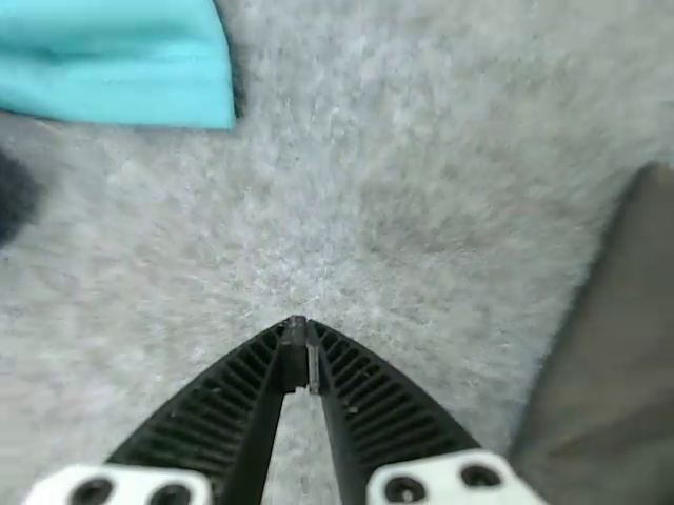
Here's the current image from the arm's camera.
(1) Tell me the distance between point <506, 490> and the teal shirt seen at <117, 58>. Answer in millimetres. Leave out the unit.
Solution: 135
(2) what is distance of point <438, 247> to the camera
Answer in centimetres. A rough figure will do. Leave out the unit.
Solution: 15
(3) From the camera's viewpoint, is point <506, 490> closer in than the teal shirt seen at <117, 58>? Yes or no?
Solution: Yes.
